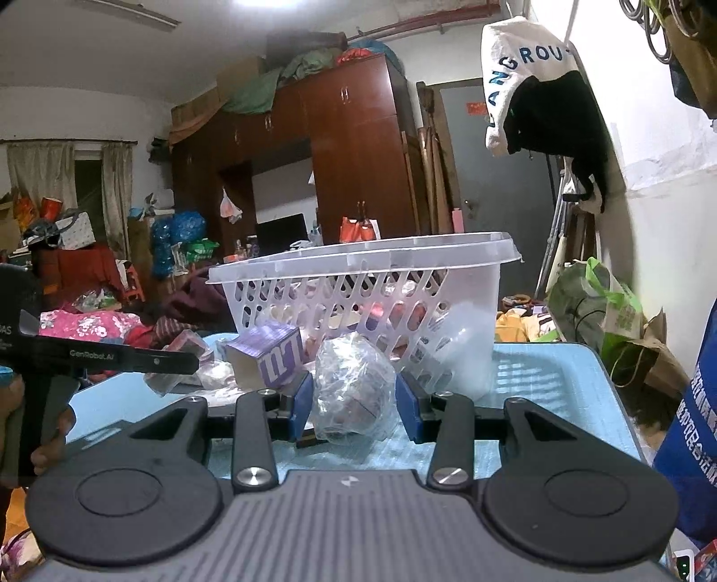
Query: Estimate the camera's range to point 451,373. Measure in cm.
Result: 24.6 centimetres
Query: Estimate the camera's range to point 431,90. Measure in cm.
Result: 255.7 centimetres
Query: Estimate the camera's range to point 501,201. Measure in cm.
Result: 240.5 centimetres
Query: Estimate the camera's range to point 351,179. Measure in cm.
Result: 252.0 centimetres
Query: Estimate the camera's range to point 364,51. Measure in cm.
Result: 222.5 centimetres
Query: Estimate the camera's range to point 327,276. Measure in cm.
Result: 25.4 centimetres
